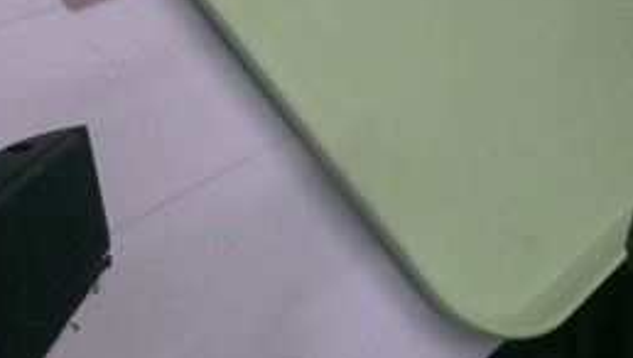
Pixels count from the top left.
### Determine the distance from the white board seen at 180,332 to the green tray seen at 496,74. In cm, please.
17.2 cm

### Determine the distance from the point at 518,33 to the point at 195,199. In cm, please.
17.4 cm

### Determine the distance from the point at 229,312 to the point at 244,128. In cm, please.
7.0 cm

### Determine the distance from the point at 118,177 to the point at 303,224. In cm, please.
6.5 cm

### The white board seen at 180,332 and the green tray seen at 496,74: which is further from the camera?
the green tray

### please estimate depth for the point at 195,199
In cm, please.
18.5 cm

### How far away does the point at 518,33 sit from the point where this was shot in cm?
25.4 cm

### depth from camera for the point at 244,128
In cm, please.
20.2 cm

